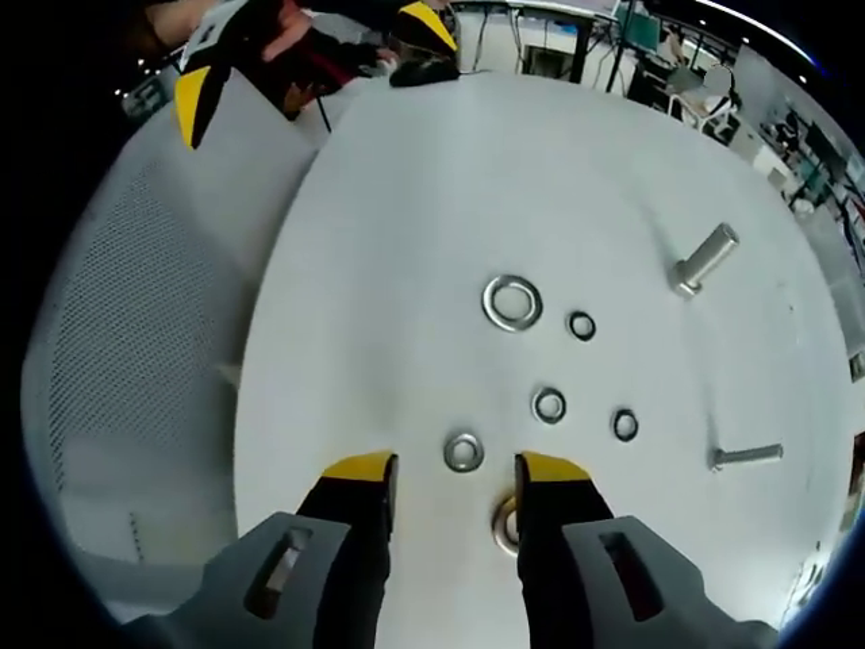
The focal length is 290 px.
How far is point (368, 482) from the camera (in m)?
0.079
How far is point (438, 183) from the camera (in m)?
0.199
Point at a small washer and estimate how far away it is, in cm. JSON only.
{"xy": [462, 453], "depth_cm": 12.5}
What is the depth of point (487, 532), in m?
0.109
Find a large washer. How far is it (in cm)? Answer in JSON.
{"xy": [507, 525], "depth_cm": 10.9}
